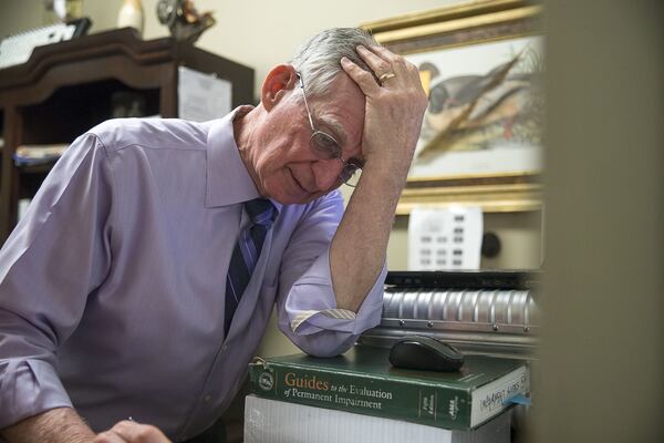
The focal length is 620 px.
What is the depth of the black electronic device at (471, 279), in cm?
94.1
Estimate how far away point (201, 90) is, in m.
1.771
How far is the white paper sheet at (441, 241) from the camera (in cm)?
157.8
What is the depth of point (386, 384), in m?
0.666
